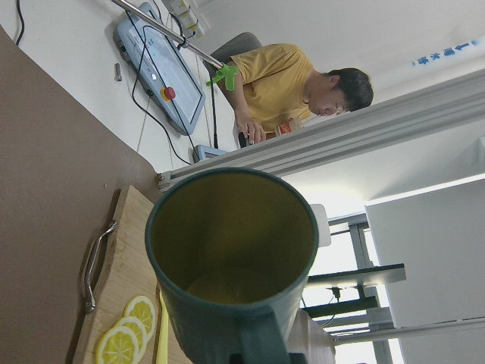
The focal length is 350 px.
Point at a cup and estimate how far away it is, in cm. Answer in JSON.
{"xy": [231, 234], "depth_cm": 20.8}
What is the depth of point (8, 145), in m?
0.36
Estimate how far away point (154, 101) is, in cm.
84.9
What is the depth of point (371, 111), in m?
0.47
